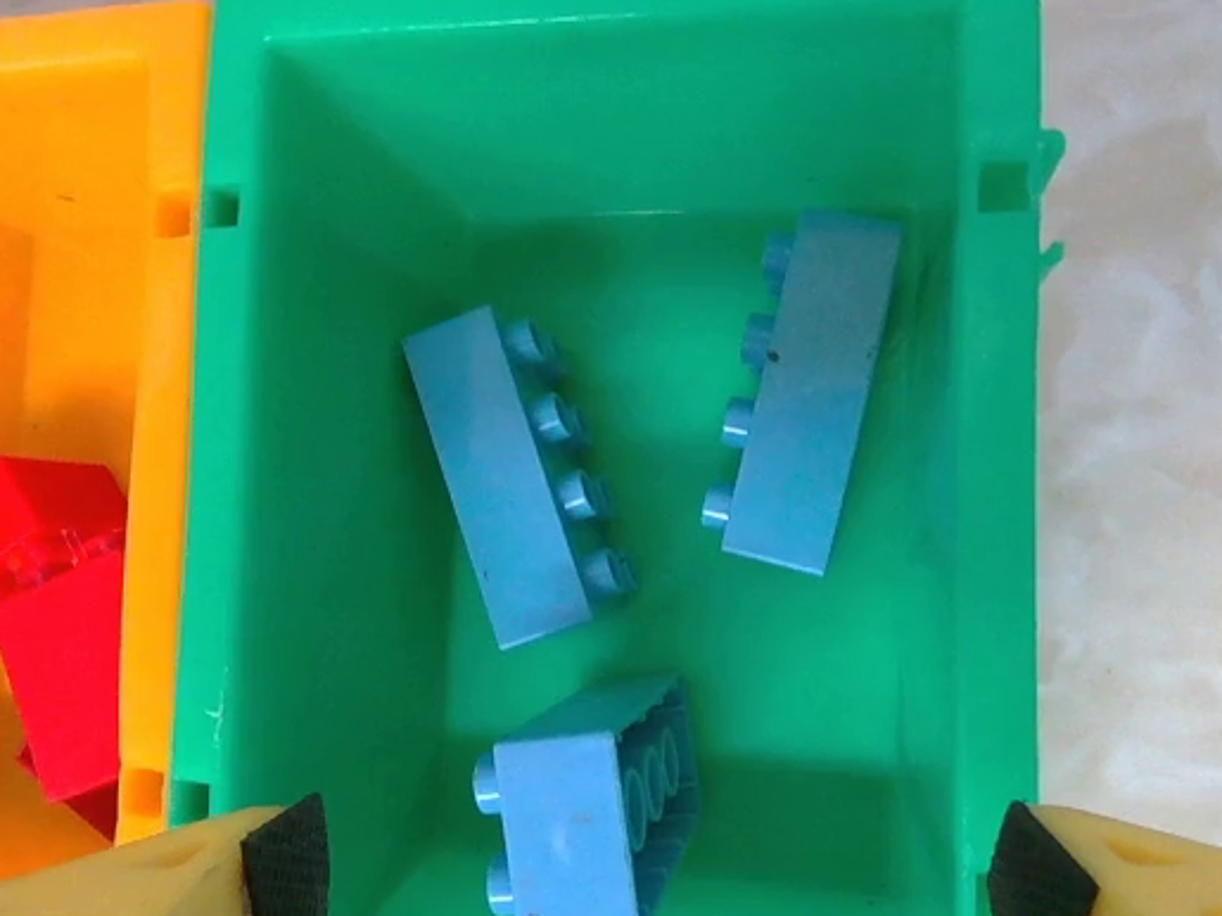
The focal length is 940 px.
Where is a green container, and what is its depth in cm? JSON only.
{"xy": [573, 145], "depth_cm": 16.9}
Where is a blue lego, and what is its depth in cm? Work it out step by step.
Location: (504, 433)
Endpoints: (467, 314), (571, 625)
Span in the image = √((571 − 467)² + (625 − 314)²) = 328 px
Real span ≈ 6.2 cm
Depth = focal length × real span / span in the image = 940 × 6.2 / 328 = 17.8 cm
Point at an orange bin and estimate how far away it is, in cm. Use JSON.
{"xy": [46, 134], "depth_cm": 17.2}
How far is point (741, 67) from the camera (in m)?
0.139
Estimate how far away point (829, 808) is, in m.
0.192
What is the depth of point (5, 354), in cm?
23.2
